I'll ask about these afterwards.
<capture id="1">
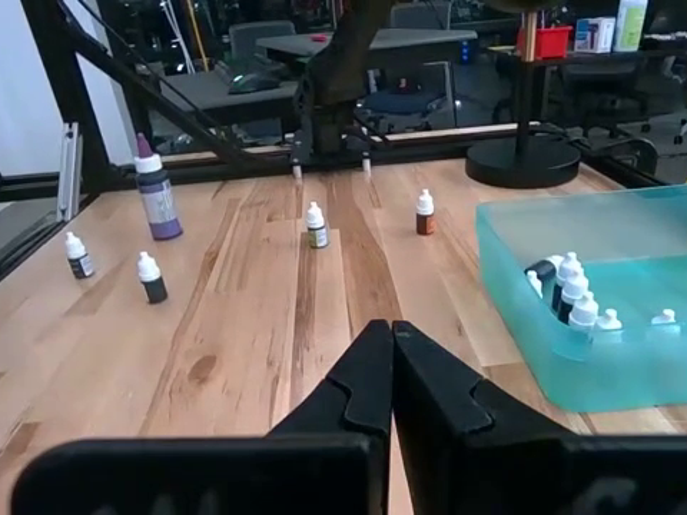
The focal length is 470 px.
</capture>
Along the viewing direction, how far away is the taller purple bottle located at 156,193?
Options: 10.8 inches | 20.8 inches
20.8 inches
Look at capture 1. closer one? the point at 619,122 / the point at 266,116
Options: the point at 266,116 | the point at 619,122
the point at 266,116
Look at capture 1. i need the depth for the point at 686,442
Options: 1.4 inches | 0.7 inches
1.4 inches
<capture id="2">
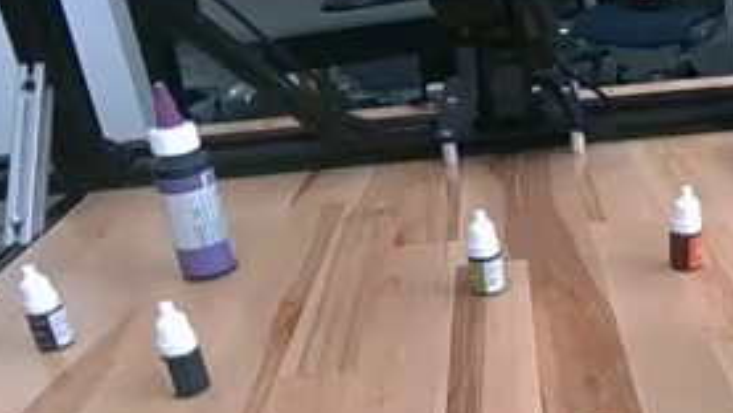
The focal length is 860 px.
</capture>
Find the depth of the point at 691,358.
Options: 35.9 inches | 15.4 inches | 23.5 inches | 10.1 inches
15.4 inches
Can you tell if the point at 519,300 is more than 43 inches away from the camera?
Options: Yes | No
No
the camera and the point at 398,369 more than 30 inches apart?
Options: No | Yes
No
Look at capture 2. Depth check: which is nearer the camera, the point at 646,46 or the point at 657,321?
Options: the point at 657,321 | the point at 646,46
the point at 657,321
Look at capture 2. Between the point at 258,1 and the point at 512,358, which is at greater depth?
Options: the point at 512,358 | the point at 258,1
the point at 258,1
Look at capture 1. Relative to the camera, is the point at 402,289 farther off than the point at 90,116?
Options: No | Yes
No
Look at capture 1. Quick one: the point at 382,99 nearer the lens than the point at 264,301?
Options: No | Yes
No
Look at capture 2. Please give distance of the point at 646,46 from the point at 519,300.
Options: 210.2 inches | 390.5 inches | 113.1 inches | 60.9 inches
113.1 inches
